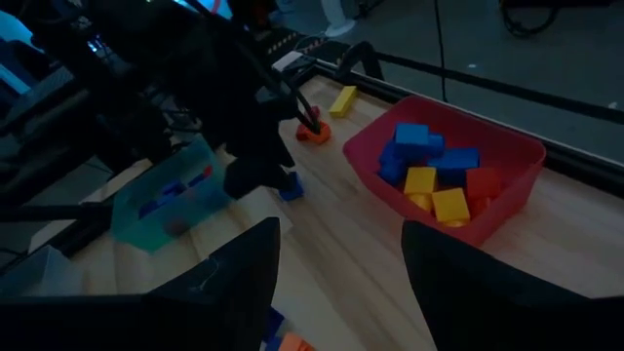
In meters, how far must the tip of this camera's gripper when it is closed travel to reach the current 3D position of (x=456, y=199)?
0.256

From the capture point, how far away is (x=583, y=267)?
27.3cm

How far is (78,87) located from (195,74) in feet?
2.475

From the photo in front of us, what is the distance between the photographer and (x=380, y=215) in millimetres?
391

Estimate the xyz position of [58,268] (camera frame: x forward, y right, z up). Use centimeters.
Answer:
(50.1, -40.9, -14.5)

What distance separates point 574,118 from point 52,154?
1924mm

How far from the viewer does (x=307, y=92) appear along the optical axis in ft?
2.189

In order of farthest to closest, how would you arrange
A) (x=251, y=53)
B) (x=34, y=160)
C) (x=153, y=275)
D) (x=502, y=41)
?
(x=502, y=41), (x=34, y=160), (x=153, y=275), (x=251, y=53)

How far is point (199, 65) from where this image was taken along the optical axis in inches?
12.08

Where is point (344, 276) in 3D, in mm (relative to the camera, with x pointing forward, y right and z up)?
(356, 34, -111)

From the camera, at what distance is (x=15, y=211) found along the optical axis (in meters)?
0.521

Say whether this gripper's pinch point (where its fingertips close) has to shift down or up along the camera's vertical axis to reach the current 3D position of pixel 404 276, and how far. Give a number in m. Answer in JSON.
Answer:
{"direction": "down", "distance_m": 0.084}

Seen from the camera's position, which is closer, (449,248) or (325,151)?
(449,248)

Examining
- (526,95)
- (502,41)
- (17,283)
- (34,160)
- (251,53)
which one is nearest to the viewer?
(251,53)

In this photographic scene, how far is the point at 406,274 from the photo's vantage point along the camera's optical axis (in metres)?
0.330

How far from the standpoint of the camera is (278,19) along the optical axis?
12.445ft

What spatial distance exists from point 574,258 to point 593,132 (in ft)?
4.584

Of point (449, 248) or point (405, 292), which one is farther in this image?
point (405, 292)

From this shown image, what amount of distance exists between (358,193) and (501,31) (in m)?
2.144

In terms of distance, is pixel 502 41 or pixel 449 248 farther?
pixel 502 41

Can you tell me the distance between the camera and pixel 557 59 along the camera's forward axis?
5.402ft

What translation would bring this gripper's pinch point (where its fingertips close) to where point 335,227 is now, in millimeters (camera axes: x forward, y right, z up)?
(296, 17, -45)

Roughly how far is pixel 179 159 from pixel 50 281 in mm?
263

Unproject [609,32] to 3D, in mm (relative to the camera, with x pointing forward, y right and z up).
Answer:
(1629, 1523, 748)

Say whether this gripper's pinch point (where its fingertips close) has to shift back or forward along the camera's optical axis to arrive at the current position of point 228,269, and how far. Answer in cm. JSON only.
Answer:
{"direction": "back", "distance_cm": 4.0}

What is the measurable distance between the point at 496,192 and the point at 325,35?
2.984 m

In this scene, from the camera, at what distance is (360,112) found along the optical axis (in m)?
0.548
